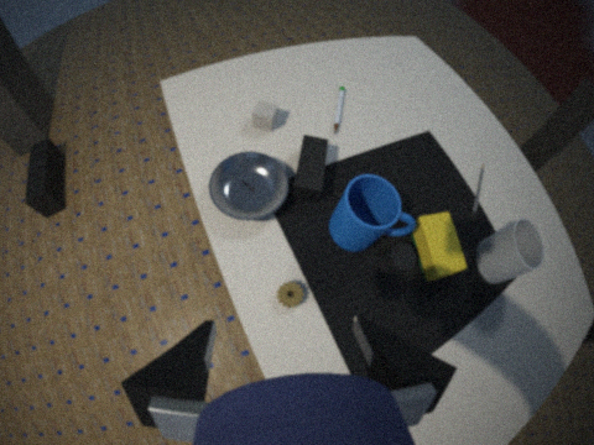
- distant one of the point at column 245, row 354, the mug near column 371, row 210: the point at column 245, row 354
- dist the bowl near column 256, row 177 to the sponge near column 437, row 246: 28.0 cm
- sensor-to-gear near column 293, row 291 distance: 34.0 cm
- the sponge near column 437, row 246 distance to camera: 35.6 cm
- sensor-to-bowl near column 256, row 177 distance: 40.6 cm
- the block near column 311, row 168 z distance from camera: 38.6 cm
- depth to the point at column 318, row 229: 38.9 cm
